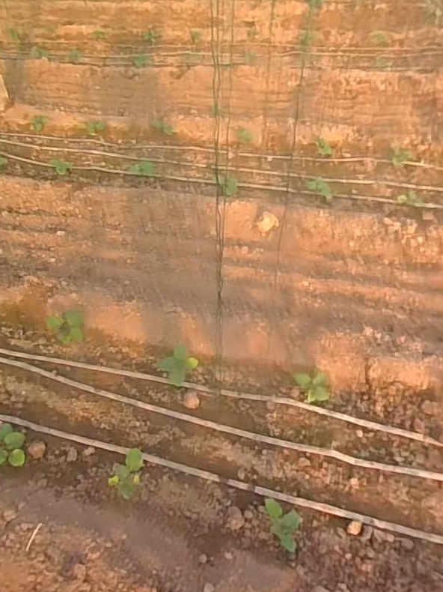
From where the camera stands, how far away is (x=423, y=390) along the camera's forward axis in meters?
1.898

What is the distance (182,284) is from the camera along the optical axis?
229.8 centimetres

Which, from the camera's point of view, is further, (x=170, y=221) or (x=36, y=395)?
(x=170, y=221)

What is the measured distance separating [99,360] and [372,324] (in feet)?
4.104

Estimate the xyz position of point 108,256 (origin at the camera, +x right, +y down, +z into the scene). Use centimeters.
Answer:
(-61.8, -21.7, 242.6)

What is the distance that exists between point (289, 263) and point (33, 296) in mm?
1303

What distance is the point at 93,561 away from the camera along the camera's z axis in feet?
4.722

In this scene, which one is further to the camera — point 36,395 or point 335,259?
point 335,259

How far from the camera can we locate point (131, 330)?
205.6 cm

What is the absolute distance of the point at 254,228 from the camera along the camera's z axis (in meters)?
2.516

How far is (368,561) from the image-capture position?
1511mm

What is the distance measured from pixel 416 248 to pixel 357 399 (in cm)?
99.4

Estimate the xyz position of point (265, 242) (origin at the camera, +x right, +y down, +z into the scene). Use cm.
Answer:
(22.8, -29.4, 250.3)

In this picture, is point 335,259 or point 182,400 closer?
point 182,400

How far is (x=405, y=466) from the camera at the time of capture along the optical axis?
173.9 centimetres

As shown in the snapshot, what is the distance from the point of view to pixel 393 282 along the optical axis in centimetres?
232.5

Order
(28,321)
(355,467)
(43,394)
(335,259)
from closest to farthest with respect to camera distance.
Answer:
1. (355,467)
2. (43,394)
3. (28,321)
4. (335,259)

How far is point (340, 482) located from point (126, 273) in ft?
4.392

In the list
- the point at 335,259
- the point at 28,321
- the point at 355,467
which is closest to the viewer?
the point at 355,467

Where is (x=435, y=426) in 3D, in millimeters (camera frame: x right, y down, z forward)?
(785, 477, 1827)

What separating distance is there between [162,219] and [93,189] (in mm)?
489

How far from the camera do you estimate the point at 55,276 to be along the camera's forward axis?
2284 millimetres

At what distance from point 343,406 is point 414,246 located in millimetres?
1049
